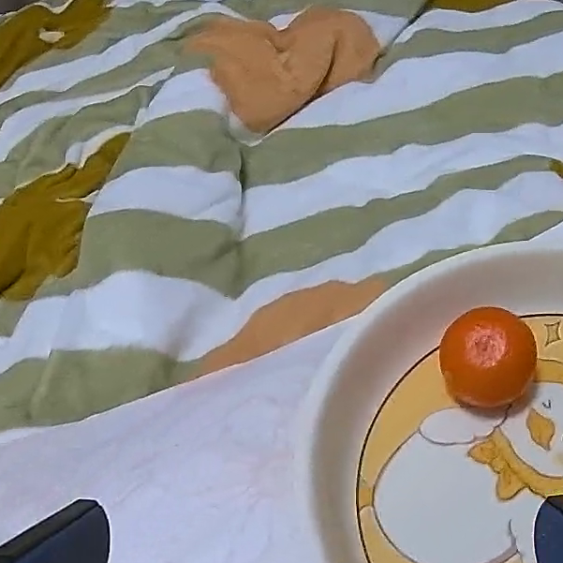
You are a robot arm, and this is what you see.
<question>Could you tell me whether the small orange at pixel column 490, row 351 would fit into a gap 0.02 metres wide? Yes or no?</question>
<answer>no</answer>
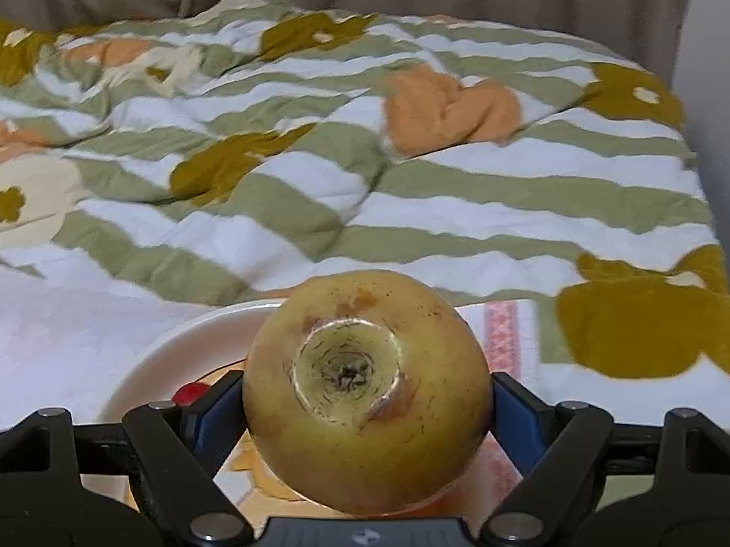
<question>Could you tell me whether the big yellow fruit at pixel column 366, row 382 would fit into a gap 0.1 metres wide? Yes or no?</question>
<answer>yes</answer>
